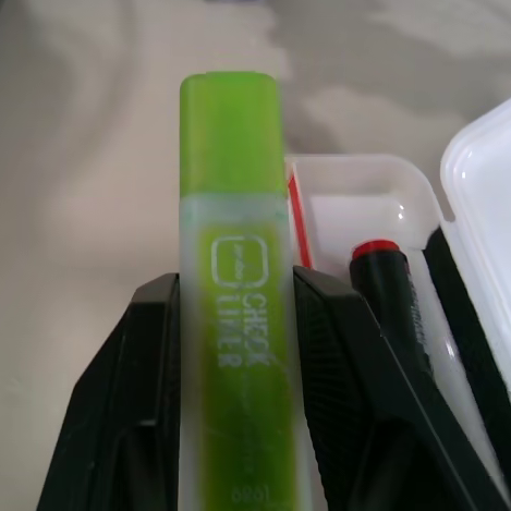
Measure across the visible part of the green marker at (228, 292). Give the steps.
Real span ~ 2.2 cm
Opposite edges: (181, 292), (292, 292)
Span in pixels = 292 - 181 = 111 px
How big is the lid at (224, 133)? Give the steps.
Real span ~ 2.4 cm
Opposite edges: (180, 134), (282, 133)
Span in pixels = sqrt((282 - 180)**2 + (134 - 133)**2) = 102 px
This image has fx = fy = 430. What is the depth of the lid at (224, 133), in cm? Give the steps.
Distance from the camera = focal length * real span / span in pixels = 430 * 2.4 / 102 = 10.1 cm
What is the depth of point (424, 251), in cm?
15.9
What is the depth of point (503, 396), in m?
0.127
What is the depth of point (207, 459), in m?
0.077
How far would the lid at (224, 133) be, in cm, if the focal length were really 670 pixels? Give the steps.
Distance from the camera = focal length * real span / span in pixels = 670 * 2.4 / 102 = 15.8 cm
